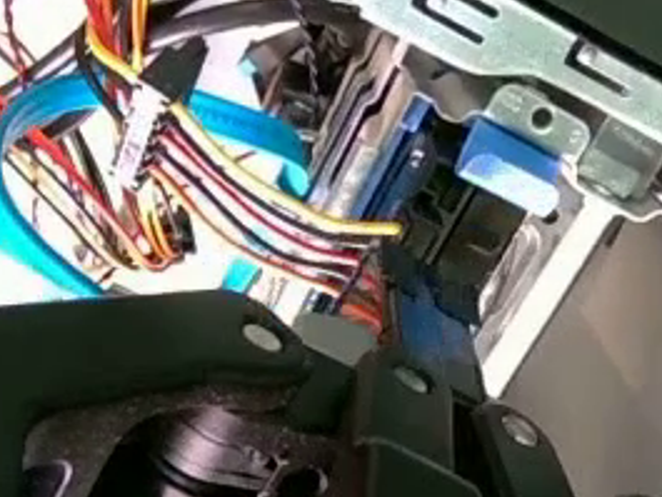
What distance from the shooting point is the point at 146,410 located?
3.82 inches

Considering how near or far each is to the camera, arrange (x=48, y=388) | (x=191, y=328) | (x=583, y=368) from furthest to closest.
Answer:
1. (x=583, y=368)
2. (x=191, y=328)
3. (x=48, y=388)

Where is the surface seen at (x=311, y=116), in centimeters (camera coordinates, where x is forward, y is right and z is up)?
(28.8, -0.5, 3.7)

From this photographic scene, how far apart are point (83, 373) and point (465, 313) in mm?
79

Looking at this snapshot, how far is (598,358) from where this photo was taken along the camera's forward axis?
11.46 inches

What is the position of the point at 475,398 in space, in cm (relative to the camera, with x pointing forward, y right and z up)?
(13.3, 2.0, -2.1)

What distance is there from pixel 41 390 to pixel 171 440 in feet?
0.08

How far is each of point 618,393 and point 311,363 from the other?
0.568 ft

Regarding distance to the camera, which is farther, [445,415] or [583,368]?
[583,368]

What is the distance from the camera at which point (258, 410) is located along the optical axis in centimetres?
10.9

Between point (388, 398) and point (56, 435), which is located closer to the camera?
point (56, 435)

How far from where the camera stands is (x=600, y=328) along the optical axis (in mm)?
299

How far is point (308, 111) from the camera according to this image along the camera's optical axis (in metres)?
0.29

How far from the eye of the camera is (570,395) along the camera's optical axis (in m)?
0.30

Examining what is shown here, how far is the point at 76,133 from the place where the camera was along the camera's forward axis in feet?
0.85

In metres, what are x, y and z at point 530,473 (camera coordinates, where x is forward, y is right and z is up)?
(0.117, 0.024, -0.027)

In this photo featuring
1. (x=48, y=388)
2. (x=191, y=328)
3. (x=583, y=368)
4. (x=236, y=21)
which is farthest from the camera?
(x=583, y=368)

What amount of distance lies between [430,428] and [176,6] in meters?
0.16

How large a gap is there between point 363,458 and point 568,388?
219mm

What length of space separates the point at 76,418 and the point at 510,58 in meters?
0.09

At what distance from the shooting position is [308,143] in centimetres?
23.2

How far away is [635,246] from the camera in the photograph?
0.985 feet

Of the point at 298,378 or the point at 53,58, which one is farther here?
the point at 53,58
